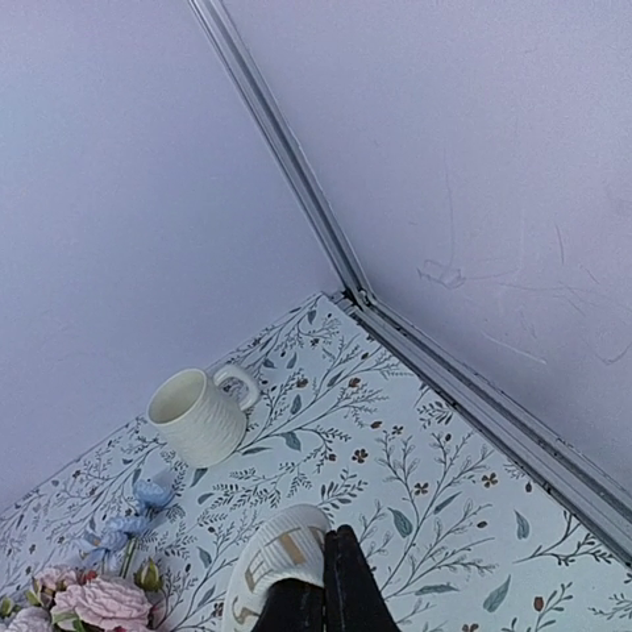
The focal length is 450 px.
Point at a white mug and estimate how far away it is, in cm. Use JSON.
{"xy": [200, 420], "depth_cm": 47.9}
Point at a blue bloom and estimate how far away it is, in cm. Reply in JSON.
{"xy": [150, 494], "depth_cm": 46.5}
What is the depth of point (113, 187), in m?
0.54
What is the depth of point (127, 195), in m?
0.55
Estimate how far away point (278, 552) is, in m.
0.08
